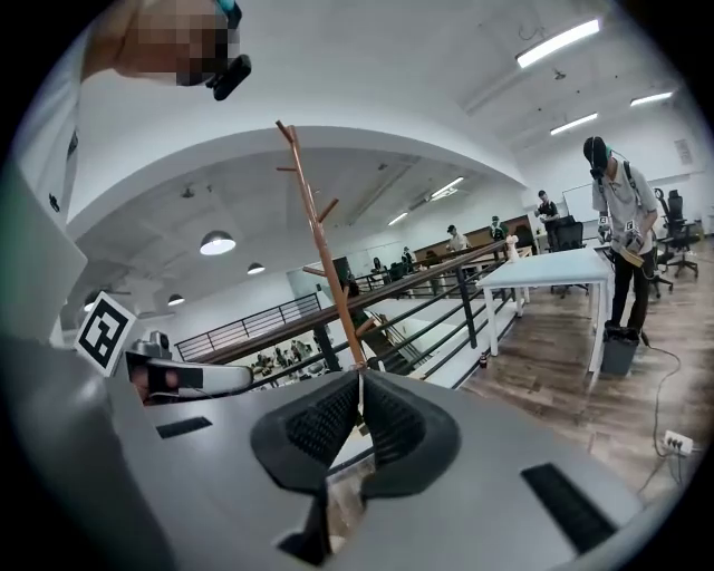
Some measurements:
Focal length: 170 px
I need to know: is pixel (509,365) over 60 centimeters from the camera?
yes

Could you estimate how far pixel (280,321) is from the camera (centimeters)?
Around 621.8 centimeters.

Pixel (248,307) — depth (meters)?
Pixel (248,307) sits about 5.599 meters away.

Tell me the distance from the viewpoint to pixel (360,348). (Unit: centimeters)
Around 57.5 centimeters.

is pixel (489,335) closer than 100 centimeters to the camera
no

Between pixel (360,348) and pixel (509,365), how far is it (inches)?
64.0 inches or so.

